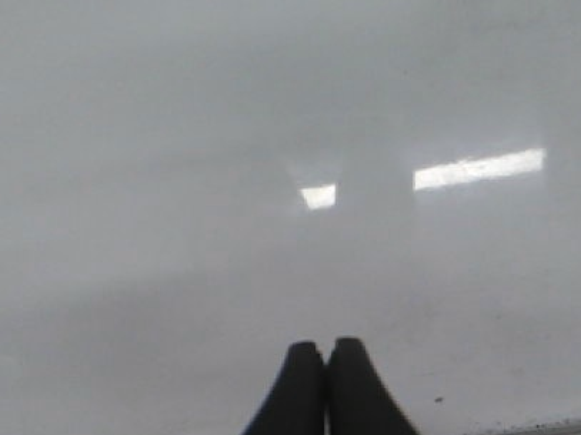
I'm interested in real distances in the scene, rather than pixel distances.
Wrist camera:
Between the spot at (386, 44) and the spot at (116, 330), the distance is 0.116 m.
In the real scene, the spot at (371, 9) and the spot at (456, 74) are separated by 0.030 m, point to point.
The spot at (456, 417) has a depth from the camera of 0.204 m.
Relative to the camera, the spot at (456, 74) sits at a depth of 0.194 m.
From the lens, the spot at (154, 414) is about 0.215 m away.
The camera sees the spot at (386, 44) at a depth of 0.195 m.
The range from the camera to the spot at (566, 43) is 0.189 m.
